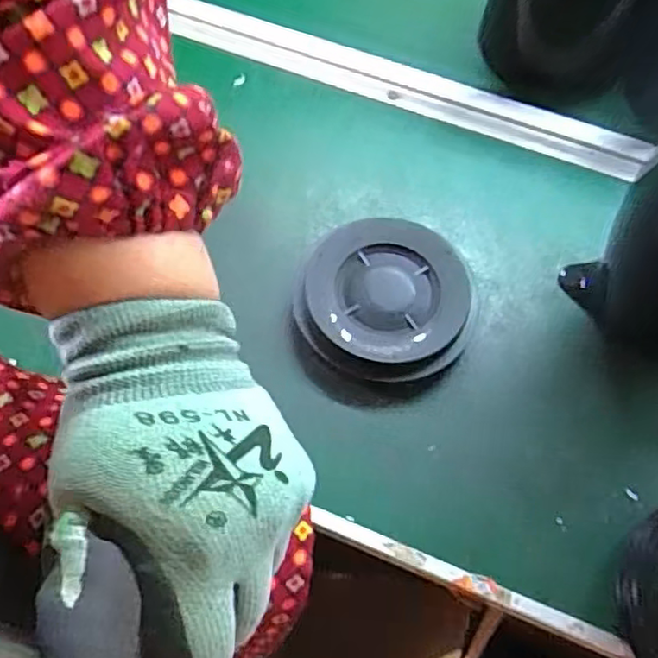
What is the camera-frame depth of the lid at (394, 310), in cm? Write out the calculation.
Edge pixels: (293, 300), (473, 300)
Physical span across the view ≈ 12.1 cm
Apparent span = 473 - 293 = 180 px
Focal length ≈ 640 px
Depth = focal length · physical span / apparent span = 640 · 12.1 / 180 = 43.0 cm
